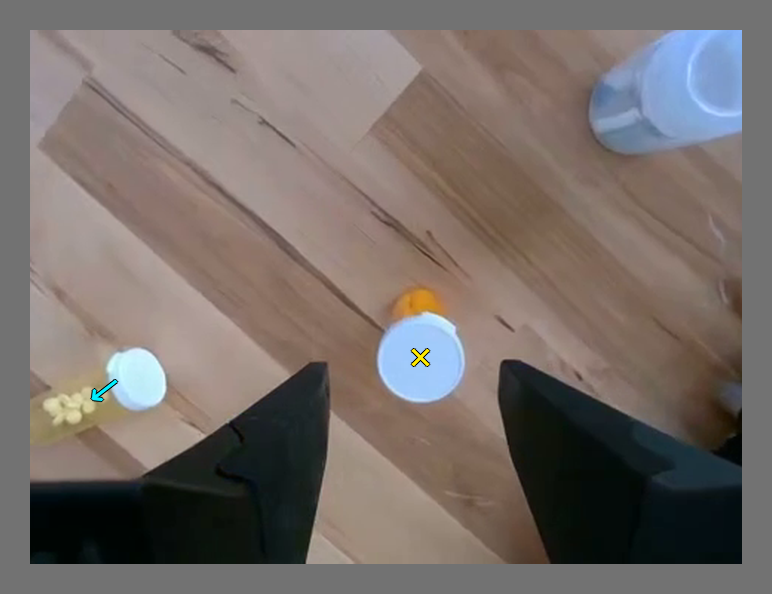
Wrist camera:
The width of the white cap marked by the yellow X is 26 mm.
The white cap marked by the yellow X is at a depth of 145 mm.
